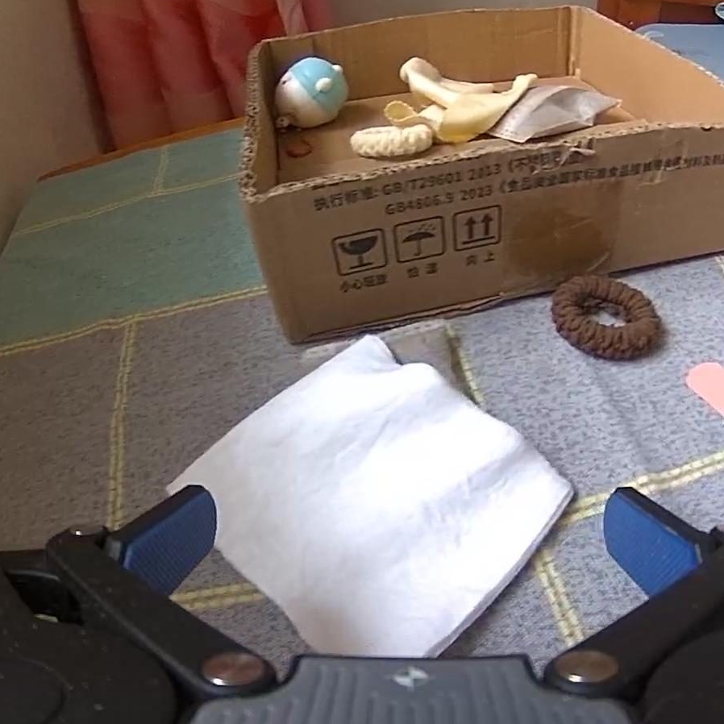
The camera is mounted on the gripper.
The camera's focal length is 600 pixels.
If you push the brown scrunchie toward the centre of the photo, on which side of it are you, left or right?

right

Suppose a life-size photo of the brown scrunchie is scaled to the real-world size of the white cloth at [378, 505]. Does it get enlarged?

yes

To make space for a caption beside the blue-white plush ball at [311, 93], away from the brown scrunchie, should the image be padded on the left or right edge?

left

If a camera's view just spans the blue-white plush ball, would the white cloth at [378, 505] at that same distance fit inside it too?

no

